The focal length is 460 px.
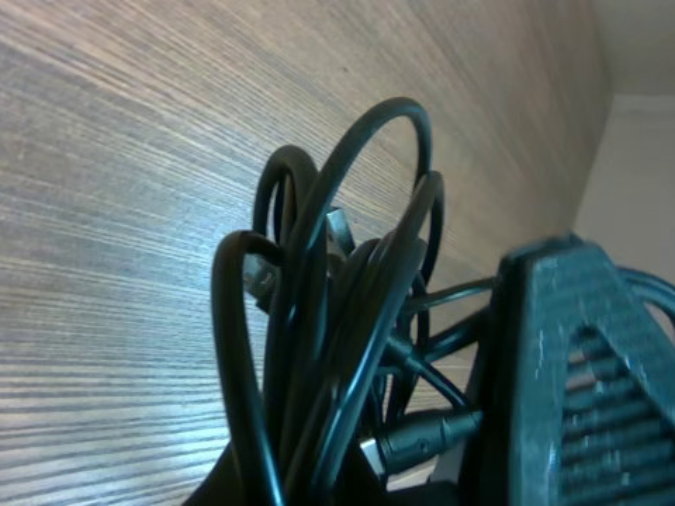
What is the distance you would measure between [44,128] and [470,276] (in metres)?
0.46

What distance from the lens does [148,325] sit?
0.23 metres

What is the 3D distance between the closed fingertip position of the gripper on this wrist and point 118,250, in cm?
15.3

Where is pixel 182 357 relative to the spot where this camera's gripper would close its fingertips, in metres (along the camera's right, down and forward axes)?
(-0.080, 0.026, 0.158)

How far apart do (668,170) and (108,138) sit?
2.790ft

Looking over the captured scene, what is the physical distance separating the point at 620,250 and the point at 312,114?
695mm

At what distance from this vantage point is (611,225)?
79.7 centimetres

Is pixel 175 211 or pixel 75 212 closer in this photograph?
pixel 75 212

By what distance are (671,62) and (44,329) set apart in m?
0.85

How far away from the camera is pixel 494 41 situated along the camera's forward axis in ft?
1.46

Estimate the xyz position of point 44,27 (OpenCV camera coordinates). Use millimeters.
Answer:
(-113, -87, 165)

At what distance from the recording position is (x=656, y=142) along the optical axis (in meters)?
0.78

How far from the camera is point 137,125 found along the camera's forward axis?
202 mm

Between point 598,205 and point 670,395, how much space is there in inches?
32.42

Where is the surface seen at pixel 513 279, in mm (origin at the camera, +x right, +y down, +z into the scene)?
(34, 5, 92)

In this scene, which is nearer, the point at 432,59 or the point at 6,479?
the point at 6,479

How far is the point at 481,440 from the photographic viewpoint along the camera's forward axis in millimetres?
101

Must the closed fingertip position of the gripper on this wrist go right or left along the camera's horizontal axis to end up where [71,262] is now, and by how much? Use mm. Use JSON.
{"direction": "left", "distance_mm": 110}

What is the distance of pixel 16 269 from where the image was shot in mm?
177

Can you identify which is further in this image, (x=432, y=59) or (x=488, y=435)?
(x=432, y=59)

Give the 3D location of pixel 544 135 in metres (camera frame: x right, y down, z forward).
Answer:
(0.266, -0.152, 0.611)

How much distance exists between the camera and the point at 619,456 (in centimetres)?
9.3

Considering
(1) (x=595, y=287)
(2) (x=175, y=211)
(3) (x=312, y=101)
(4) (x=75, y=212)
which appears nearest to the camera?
(1) (x=595, y=287)

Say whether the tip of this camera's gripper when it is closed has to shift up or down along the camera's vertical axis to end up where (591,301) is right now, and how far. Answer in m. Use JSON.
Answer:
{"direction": "up", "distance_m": 0.025}

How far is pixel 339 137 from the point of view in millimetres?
309

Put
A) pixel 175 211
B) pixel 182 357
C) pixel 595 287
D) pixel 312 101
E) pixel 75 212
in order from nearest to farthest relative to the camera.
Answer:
pixel 595 287, pixel 75 212, pixel 175 211, pixel 182 357, pixel 312 101

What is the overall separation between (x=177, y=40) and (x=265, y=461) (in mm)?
206
